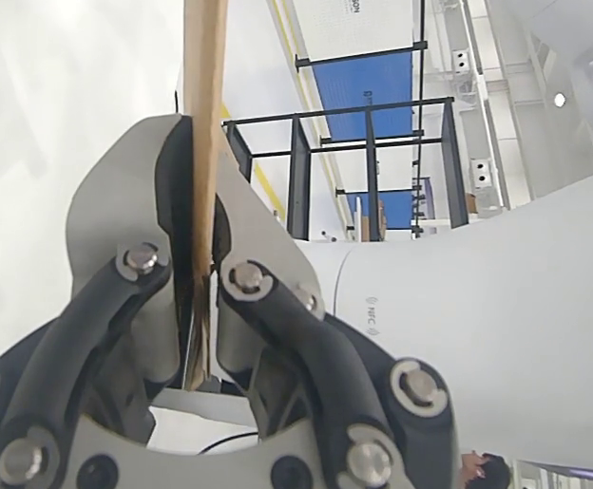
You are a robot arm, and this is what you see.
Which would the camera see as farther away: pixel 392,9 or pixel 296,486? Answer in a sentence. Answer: That's pixel 392,9.
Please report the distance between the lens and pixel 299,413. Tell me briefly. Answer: Approximately 8.1 centimetres.
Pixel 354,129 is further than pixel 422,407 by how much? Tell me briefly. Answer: by 360.7 centimetres
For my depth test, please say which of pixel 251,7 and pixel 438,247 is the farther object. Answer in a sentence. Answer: Pixel 251,7 is deeper.
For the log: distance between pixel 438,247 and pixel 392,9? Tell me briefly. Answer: roughly 356.7 centimetres
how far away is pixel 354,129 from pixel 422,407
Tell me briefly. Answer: Around 375.3 centimetres, point to point.
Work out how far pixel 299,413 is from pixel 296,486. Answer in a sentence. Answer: It's about 1.5 centimetres.
